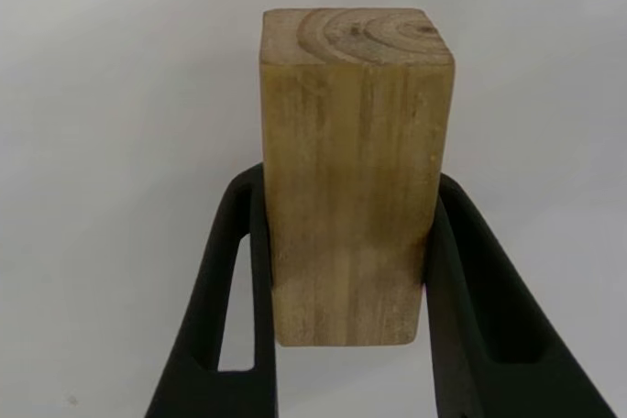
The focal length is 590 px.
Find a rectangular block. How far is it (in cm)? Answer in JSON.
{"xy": [355, 61], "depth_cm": 8.8}
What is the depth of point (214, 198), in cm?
17.1
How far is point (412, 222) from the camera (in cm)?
10.3
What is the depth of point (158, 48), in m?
0.153
